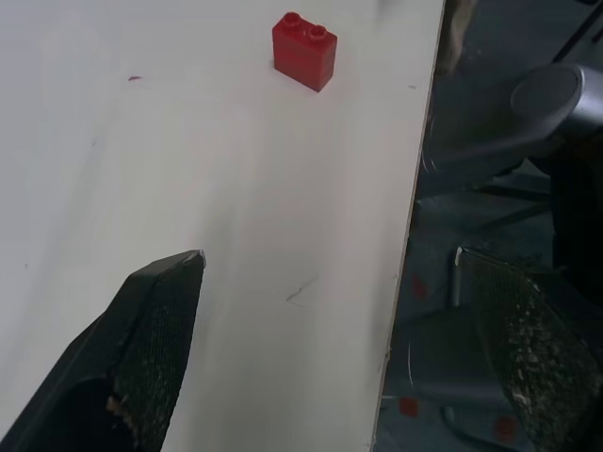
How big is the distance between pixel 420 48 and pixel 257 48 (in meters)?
0.099

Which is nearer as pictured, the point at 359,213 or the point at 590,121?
the point at 359,213

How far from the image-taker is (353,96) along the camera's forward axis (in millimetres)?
214

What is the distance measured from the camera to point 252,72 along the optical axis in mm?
218

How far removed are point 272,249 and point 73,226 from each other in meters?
0.099

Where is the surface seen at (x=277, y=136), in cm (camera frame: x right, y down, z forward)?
(-1.4, -4.9, 20.3)

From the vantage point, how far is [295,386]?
160 millimetres

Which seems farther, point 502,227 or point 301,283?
point 502,227

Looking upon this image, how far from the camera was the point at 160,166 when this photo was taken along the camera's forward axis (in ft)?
0.641

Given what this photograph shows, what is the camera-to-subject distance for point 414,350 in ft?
1.222

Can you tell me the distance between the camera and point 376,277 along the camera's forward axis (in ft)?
0.581

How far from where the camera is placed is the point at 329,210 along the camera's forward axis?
189 mm

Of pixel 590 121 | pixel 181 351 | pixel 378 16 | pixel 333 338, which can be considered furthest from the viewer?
pixel 590 121

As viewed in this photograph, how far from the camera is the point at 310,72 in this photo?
204 mm

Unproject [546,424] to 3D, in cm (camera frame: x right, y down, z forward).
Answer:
(4.4, 3.6, 6.7)

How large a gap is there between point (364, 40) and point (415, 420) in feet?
2.658

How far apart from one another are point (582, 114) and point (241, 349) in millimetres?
363

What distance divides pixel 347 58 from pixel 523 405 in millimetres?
203

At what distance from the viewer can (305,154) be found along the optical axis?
199 mm

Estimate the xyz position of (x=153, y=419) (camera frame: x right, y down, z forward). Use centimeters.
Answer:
(-2.7, 3.5, 6.8)

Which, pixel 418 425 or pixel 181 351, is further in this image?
pixel 418 425

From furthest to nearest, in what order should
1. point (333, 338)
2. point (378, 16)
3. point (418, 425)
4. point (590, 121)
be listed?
point (418, 425) > point (590, 121) > point (378, 16) > point (333, 338)

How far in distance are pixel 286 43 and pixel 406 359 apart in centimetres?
31.4
